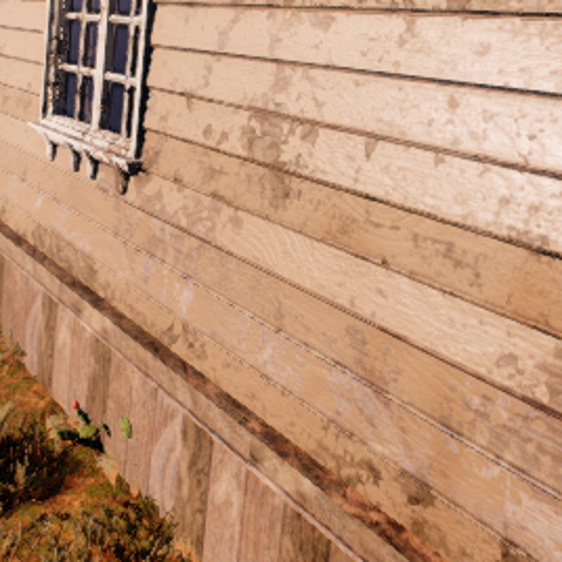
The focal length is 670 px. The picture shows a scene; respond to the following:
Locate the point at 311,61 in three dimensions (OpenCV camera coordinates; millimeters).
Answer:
(111, -824, 2436)

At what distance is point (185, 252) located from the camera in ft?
11.0

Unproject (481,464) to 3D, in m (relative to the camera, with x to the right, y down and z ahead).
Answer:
(0.61, 0.53, 2.10)

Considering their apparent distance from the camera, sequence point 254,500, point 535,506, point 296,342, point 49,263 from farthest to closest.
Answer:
point 49,263
point 254,500
point 296,342
point 535,506

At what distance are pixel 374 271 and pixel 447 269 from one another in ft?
1.11

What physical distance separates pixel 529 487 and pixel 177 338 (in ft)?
6.42

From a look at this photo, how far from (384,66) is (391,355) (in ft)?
3.20

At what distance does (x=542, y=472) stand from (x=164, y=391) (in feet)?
6.39

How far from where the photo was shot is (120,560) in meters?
3.80

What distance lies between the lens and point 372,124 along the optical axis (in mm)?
2233

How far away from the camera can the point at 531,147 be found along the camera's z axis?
1754 mm

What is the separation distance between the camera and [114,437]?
4.45 m

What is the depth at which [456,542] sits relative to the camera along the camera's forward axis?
7.28 ft

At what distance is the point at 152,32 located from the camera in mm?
3398

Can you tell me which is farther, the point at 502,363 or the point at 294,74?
the point at 294,74

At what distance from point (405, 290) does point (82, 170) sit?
2.64 meters

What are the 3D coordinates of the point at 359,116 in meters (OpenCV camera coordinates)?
(0.27, -0.58, 2.28)

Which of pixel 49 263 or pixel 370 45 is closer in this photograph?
pixel 370 45

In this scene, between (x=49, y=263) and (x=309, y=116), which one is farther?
(x=49, y=263)

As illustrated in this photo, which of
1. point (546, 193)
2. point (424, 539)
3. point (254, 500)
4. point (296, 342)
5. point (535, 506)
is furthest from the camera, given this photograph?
point (254, 500)

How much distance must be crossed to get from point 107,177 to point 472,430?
8.67 feet

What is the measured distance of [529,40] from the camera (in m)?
1.71

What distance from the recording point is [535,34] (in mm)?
1689
